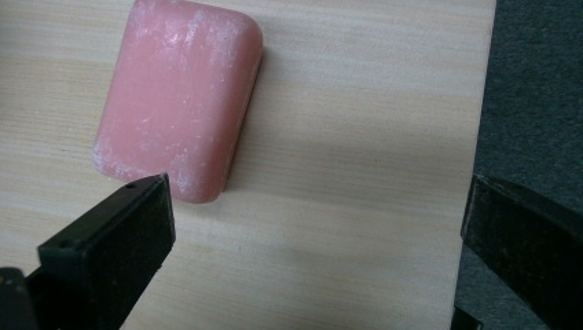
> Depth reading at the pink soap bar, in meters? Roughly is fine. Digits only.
0.11
